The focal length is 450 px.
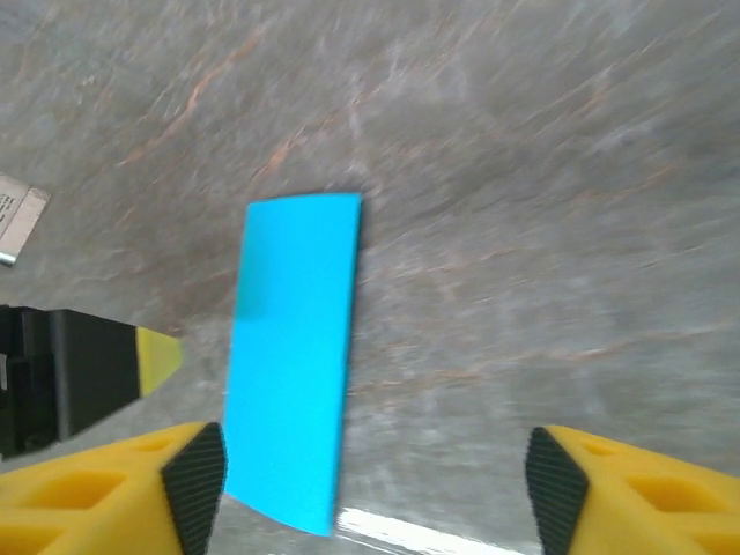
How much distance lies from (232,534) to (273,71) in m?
0.31

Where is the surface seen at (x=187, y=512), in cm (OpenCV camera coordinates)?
(-3.3, 4.2, 7.9)

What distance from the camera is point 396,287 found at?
25.0cm

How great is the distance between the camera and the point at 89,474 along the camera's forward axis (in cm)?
7.1

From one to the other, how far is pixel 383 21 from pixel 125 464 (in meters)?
0.28

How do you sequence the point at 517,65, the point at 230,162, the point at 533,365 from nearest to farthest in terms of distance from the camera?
the point at 533,365 < the point at 517,65 < the point at 230,162

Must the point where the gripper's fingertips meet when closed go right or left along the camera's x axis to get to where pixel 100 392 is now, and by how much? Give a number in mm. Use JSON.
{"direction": "left", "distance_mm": 128}

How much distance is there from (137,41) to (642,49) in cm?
41.2

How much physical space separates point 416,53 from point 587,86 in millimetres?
99

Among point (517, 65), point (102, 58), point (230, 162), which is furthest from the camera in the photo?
point (102, 58)

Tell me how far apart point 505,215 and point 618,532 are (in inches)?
7.04

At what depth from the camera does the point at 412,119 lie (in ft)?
0.85

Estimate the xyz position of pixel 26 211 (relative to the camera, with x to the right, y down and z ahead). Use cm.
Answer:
(-20.0, -3.6, 25.7)

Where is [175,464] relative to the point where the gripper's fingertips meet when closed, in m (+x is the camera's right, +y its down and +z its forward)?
(-0.033, -0.004, -0.019)

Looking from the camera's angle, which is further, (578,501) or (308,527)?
(308,527)

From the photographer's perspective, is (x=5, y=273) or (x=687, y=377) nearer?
(x=687, y=377)

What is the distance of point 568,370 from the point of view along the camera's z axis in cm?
20.2

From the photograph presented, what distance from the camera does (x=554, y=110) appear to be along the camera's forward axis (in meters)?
0.22

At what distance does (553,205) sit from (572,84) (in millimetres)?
60

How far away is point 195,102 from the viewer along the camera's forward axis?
0.36 m

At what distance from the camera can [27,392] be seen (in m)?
0.20

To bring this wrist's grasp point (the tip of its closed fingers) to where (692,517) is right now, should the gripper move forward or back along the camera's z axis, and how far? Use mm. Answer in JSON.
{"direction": "back", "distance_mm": 34}

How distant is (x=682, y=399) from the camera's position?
0.18 meters

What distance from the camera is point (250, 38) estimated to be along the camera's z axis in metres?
0.33

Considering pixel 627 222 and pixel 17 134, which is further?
pixel 17 134

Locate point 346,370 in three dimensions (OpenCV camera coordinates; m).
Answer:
(-0.016, 0.055, 0.258)

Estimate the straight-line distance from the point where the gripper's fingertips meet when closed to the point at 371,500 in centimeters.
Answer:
17.1
